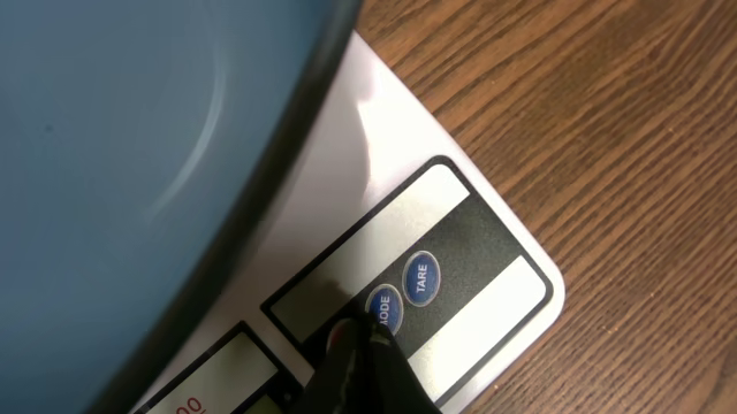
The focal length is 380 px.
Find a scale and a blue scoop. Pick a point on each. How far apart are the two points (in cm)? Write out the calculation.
Scale: at (395, 237), depth: about 10.7 cm
Blue scoop: at (162, 92), depth: about 9.8 cm
Difference in the image plane: about 7.3 cm
Depth difference = 10.7 - 9.8 = 0.9 cm
Straight-line distance = sqrt(difference in the image plane^2 + depth difference^2) = sqrt(7.3^2 + 0.9^2) = 7.4 cm
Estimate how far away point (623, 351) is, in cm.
12.4
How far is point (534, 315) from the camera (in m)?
0.111
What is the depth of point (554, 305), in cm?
11.2
